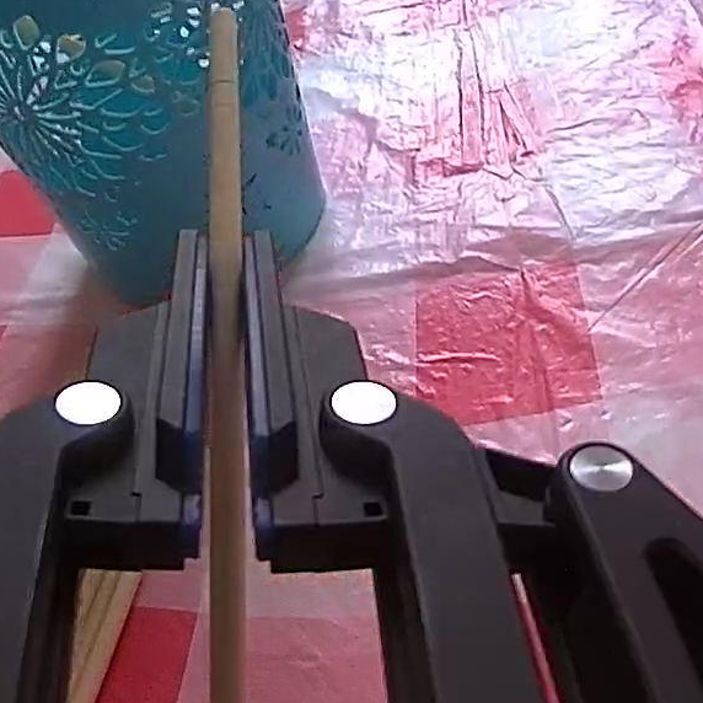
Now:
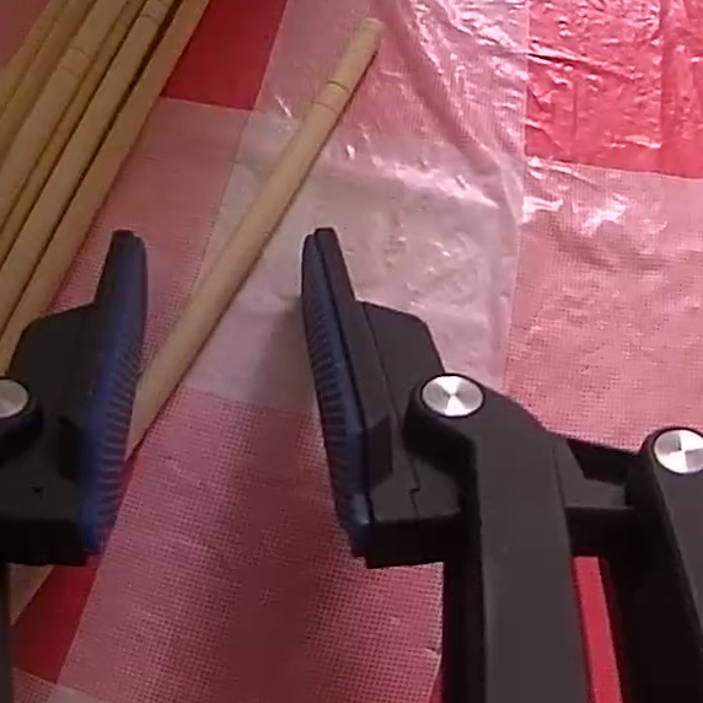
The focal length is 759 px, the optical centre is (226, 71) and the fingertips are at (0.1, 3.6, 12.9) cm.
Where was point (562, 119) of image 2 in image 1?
[442, 401]
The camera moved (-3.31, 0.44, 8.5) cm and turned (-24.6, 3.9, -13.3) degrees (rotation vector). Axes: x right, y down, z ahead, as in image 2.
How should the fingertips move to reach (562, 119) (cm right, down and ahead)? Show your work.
Same point in image 1: (442, 401)
Lens distortion: noticeable, but triangulation still works here
Corrected for the turn = (442, 401) rotated by (24.6, -3.9, 13.3) degrees = (333, 87)
Shift in x = 333 − 562 = -229 px
Pixels from centre = 333 − 226 = 107 px
Depth = (focal length × move right − pixels from centre × move ahead) ÷ shift = (759 × (-3.31) − 107 × 8.5) ÷ (-229) = (-2512.29 − 909.5) ÷ (-229) = -3421.79 ÷ (-229) = 14.9 cm
Right of the camera ≈ 7.1 cm
Down from the camera ≈ 1.0 cm
Offset = (right, down, depth) − fingertips = (7.1, 1.0, 14.9) − (0.1, 3.6, 12.9) = (7.0, -2.6, 2.0) cm
Is that point where the fingertips would close? no
